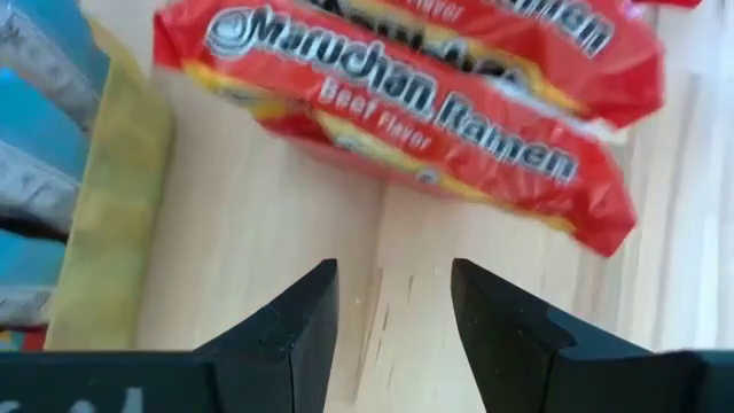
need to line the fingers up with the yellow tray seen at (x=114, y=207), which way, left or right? Left.
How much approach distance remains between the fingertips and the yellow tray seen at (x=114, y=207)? 0.048m.
